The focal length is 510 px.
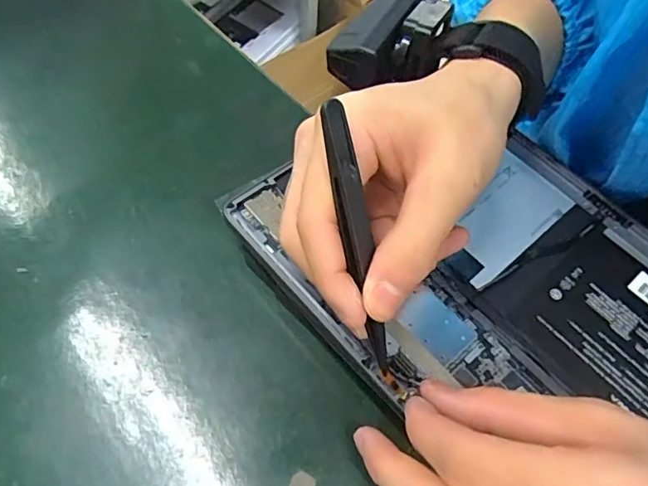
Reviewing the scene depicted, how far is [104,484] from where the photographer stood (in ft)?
0.720

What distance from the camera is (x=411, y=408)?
202 mm

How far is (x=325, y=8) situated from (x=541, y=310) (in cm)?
85.1

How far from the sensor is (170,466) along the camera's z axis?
0.739ft

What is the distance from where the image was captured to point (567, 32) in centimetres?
29.1

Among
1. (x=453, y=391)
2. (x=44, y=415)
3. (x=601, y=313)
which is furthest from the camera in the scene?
(x=601, y=313)

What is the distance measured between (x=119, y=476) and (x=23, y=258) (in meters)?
0.127

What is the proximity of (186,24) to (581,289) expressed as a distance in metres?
0.307

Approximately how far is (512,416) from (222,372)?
131 millimetres

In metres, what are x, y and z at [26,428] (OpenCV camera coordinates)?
(-0.137, 0.085, 0.227)

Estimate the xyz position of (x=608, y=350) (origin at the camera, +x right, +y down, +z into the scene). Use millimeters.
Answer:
(131, 50, 244)

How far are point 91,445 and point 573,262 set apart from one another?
0.817ft

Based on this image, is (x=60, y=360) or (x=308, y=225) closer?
(x=308, y=225)

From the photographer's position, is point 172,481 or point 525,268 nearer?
point 172,481

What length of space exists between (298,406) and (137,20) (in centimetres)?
30.1

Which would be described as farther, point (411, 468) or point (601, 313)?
point (601, 313)

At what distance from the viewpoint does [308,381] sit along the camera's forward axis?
25.0 cm

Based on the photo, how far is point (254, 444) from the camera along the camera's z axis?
9.23 inches

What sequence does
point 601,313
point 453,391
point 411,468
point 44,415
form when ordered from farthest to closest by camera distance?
point 601,313
point 44,415
point 453,391
point 411,468

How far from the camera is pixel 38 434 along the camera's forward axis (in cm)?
22.6

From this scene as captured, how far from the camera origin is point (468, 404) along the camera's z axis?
0.200 m

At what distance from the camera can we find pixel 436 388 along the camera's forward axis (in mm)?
209

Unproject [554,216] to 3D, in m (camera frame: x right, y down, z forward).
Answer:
(0.122, -0.014, 0.280)
